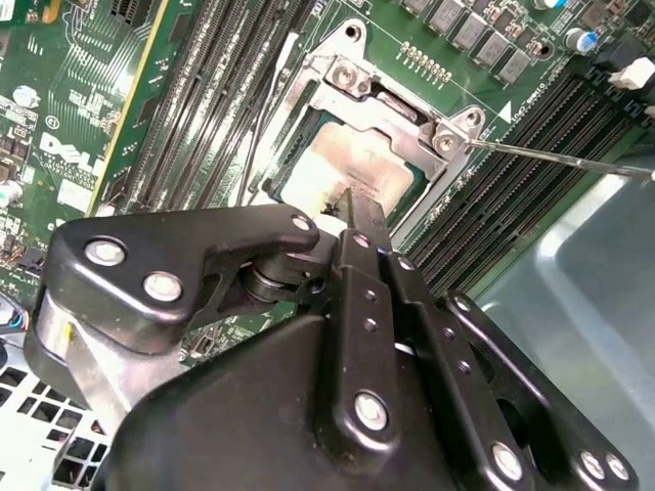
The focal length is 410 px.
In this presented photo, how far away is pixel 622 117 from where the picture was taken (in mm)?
153

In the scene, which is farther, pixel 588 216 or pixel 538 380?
pixel 588 216

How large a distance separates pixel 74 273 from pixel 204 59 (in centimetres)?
10.4

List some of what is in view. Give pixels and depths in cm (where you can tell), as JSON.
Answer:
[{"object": "cpu", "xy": [334, 163], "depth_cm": 15.8}, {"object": "thin wire lever", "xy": [554, 159]}, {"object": "metal-framed motherboard socket", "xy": [354, 88], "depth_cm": 14.7}]

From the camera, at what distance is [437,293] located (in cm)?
19.8

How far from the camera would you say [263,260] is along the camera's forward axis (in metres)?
0.11

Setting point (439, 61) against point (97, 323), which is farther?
point (439, 61)

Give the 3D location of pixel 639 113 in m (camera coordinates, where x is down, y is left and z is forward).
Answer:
(-0.046, -0.111, 0.142)

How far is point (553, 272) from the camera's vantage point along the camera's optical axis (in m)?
0.17

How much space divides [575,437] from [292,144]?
0.413ft

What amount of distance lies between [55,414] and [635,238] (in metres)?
0.30

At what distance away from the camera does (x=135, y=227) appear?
0.263 feet

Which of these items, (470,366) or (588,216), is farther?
(588,216)

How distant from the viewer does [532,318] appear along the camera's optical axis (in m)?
0.17

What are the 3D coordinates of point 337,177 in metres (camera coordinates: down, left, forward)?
(-0.026, -0.005, 0.161)

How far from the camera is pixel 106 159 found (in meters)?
0.13

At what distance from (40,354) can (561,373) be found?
160 mm

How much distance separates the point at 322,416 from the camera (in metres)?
0.06
